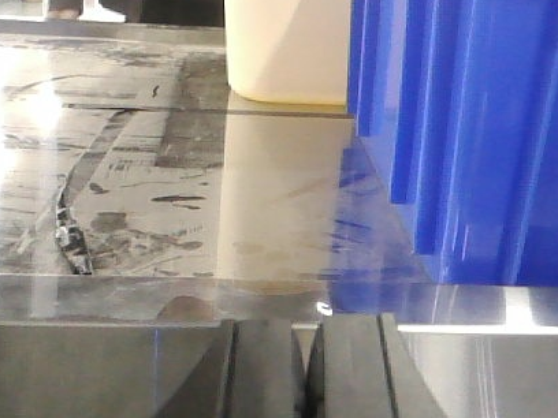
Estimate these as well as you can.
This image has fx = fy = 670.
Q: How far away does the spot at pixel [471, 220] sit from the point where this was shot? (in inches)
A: Maybe 11.8 in.
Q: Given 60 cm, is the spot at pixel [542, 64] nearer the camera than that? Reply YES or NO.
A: YES.
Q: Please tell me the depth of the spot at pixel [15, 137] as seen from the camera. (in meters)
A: About 0.522 m from the camera.
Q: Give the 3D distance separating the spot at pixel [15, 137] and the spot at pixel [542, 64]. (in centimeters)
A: Looks like 39.7 cm.
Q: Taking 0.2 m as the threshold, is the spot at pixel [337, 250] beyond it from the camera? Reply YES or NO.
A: YES.
